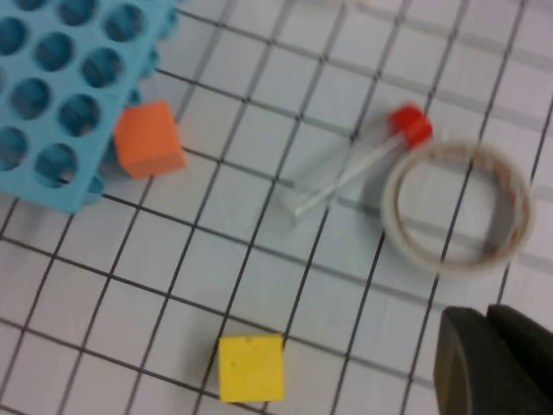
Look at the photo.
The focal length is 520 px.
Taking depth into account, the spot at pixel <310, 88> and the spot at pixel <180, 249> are 14.3 centimetres apart.
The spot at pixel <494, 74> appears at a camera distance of 36.5 centimetres.
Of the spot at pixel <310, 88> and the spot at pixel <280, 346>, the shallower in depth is the spot at pixel <280, 346>.
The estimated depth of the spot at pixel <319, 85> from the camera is 36.8 centimetres.
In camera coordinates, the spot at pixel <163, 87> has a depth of 37.3 centimetres.
